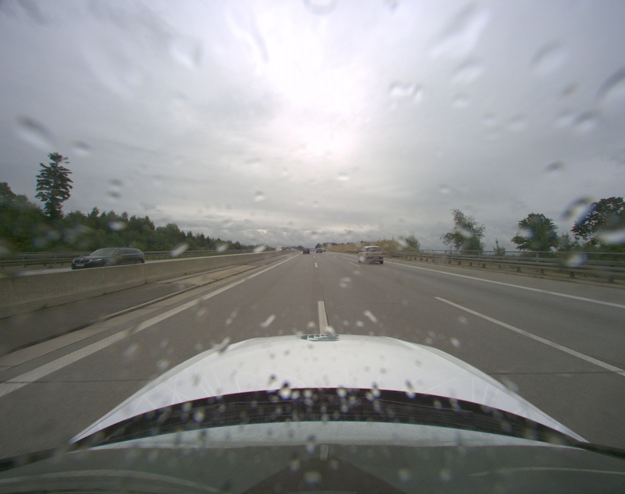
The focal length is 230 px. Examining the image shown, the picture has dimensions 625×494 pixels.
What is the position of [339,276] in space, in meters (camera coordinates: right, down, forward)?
(1.24, 1.64, 12.75)

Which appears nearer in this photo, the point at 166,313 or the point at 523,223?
the point at 166,313

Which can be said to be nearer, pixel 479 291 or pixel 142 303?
pixel 142 303

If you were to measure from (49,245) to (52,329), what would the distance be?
2596 inches

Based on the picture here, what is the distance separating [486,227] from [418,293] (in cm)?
6994

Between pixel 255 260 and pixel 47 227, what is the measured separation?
57653 mm

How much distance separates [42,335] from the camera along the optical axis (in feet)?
14.1

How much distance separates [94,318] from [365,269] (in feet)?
45.1

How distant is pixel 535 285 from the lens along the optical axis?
348 inches

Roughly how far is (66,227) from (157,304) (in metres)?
65.0

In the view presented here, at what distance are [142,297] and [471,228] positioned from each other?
77246 mm

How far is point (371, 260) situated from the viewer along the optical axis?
64.7 feet

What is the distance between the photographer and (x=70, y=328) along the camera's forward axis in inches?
185

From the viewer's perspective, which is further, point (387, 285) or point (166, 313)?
point (387, 285)

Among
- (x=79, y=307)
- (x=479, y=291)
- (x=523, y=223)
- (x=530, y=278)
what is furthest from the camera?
(x=523, y=223)

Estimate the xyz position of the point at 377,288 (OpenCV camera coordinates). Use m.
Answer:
(2.19, 1.55, 8.51)

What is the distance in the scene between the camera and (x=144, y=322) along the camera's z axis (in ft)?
16.3

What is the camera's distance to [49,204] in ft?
176

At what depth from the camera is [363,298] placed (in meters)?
6.94

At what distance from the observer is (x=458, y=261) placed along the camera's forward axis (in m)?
18.3

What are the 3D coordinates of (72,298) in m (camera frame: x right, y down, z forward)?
(-6.95, 1.49, 6.66)

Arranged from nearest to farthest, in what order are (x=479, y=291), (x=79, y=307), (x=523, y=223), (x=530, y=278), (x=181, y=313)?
(x=181, y=313)
(x=79, y=307)
(x=479, y=291)
(x=530, y=278)
(x=523, y=223)

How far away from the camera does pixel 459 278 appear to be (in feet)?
36.7
